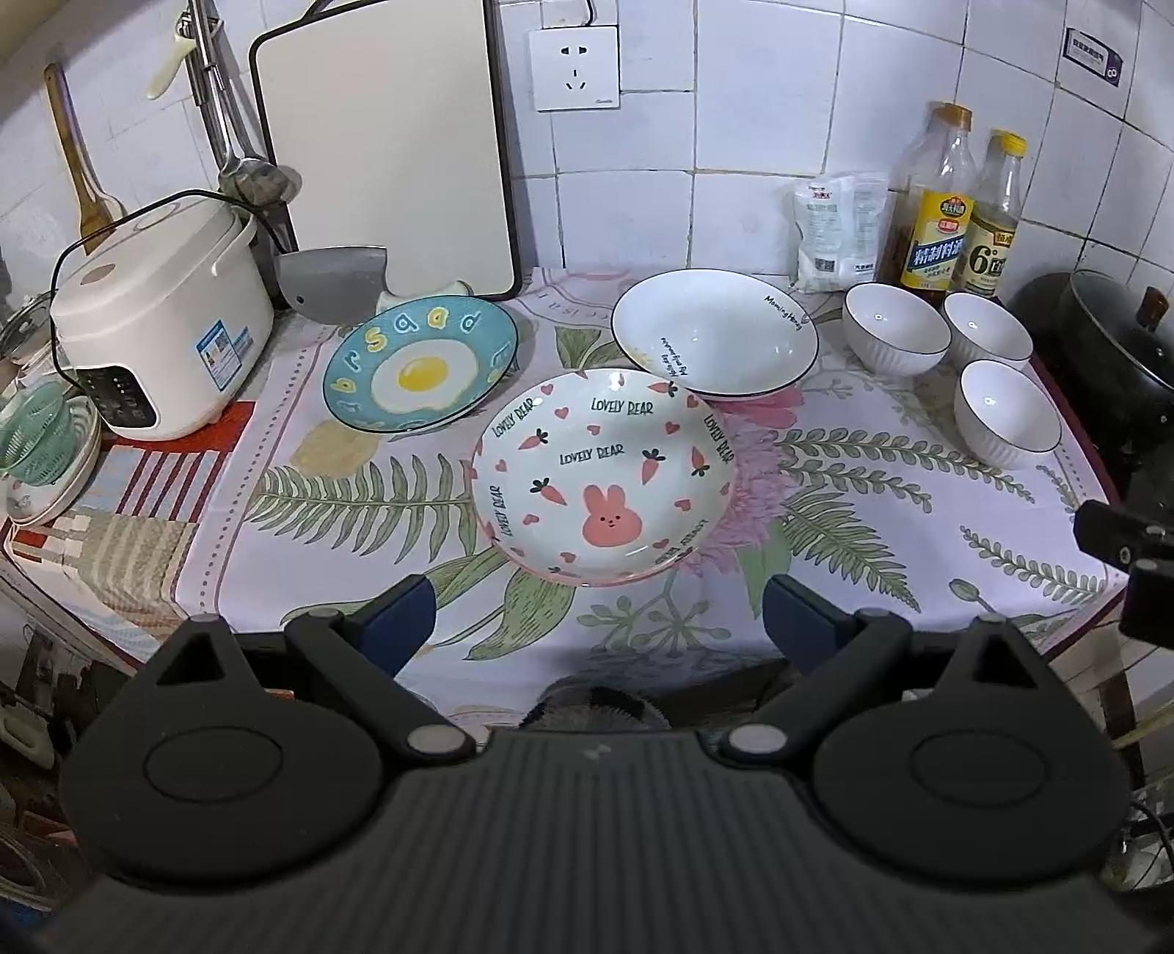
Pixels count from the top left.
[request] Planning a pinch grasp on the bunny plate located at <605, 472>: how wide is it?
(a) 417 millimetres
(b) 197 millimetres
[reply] (b)
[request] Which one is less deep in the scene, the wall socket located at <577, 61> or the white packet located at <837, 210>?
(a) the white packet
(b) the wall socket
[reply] (b)
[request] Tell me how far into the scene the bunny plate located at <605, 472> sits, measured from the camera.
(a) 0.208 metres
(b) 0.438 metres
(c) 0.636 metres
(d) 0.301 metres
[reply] (b)
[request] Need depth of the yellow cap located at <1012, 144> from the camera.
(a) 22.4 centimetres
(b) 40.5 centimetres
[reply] (b)
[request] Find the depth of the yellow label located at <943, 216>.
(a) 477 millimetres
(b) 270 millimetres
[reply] (a)
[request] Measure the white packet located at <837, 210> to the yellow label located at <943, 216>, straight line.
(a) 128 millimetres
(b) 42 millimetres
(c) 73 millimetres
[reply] (a)
